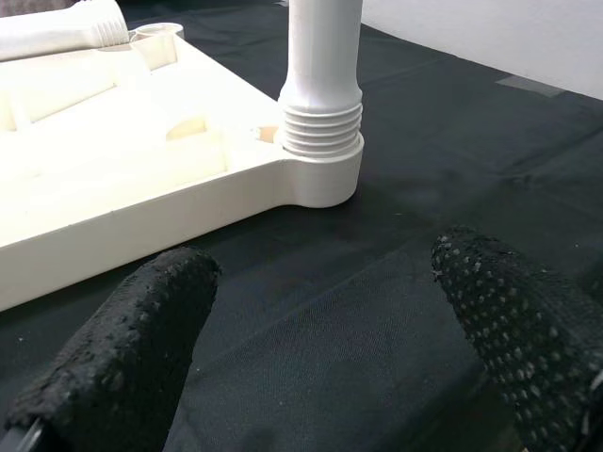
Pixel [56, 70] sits 36.1 cm from the camera.
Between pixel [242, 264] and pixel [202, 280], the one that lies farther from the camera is pixel [242, 264].
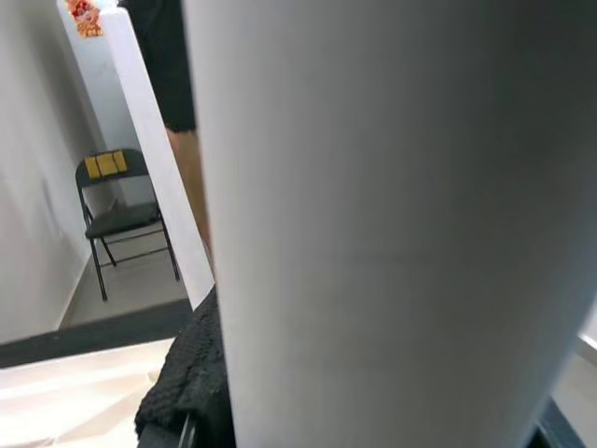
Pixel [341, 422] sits 6.4 cm from the camera.
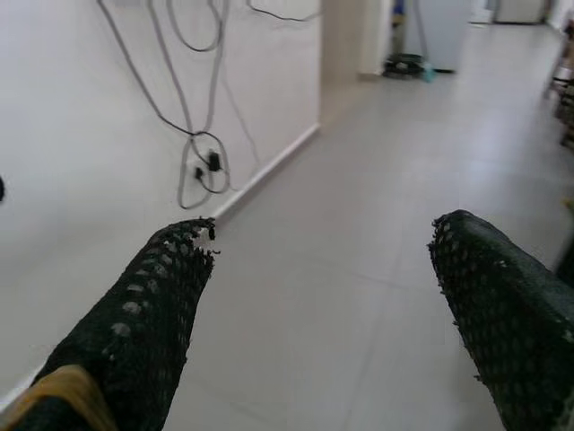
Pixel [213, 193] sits 116.6 cm from the camera.
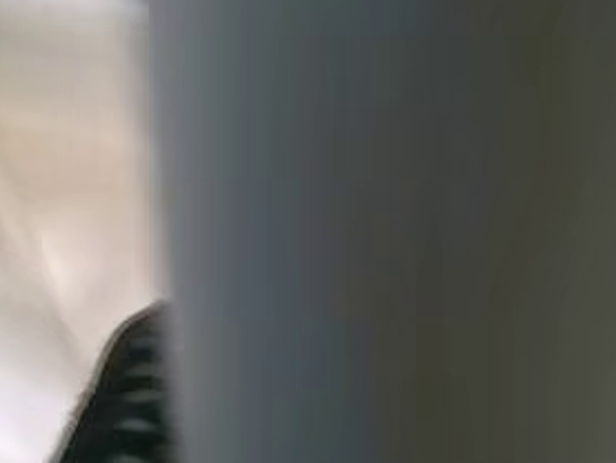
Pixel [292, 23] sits 4.9 cm from the camera.
